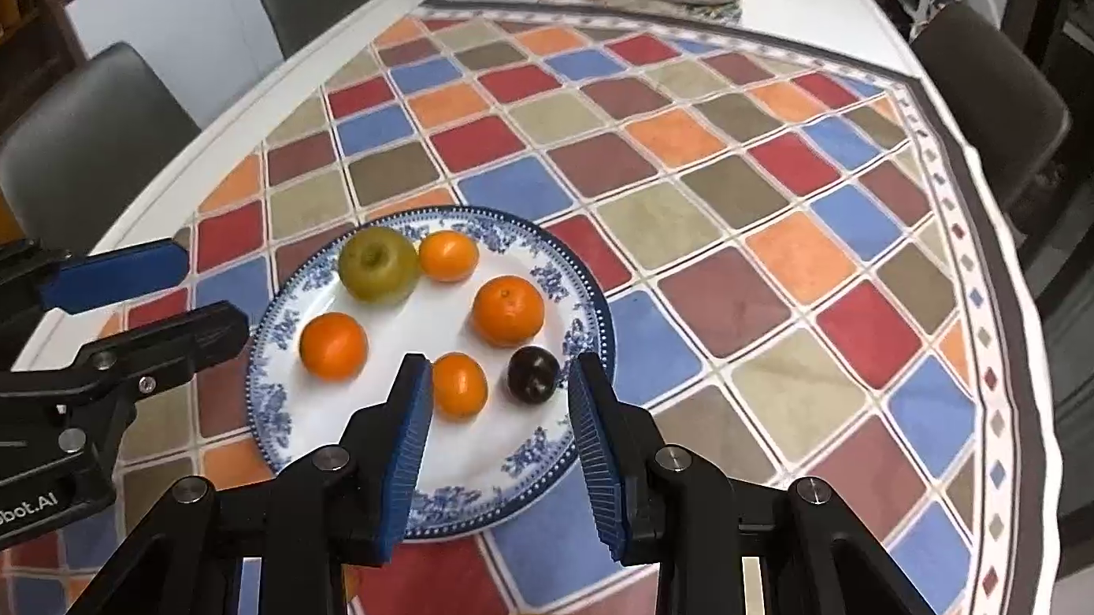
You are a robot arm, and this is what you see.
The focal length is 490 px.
A person stands in front of the camera, facing it. Which of their hands, right or left, is farther from the green apple? Return JSON.
=> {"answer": "left"}
Does a band rising from the image's bottom edge touch the dark plum before it touches the green apple? Return JSON.
=> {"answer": "yes"}
Scanning this photo from bottom to top, which of the green apple or the dark plum do you reach last? Return JSON.
=> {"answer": "the green apple"}
